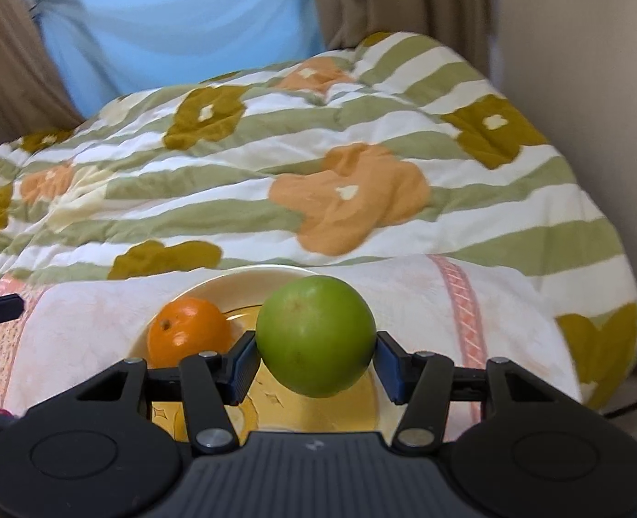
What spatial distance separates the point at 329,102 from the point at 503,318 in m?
0.672

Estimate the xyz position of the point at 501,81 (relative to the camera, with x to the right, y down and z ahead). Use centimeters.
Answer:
(66.0, -63.5, 98.4)

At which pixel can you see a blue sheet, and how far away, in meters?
(180,34), 1.049 meters

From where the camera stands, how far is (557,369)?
17.6cm

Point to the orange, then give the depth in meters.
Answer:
[189, 331], 0.196 meters

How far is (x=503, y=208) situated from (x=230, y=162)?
0.531 m

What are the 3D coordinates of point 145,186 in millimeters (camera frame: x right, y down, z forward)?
(-385, -162, 685)

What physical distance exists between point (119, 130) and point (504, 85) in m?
1.317

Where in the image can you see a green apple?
(316, 335)

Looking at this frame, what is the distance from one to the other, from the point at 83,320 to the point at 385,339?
303 millimetres

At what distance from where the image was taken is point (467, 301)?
9.13 inches

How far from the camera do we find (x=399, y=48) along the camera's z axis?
796mm

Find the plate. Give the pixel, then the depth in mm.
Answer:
(235, 280), 242 mm

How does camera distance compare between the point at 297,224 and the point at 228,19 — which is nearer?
the point at 297,224

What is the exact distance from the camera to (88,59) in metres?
1.042

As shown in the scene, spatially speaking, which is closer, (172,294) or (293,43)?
(172,294)

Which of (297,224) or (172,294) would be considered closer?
(172,294)

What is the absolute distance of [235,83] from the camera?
88.8 centimetres

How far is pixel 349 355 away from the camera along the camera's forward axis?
0.382 ft

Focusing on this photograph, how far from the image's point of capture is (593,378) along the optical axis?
354 millimetres

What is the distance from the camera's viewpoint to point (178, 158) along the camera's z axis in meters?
0.729
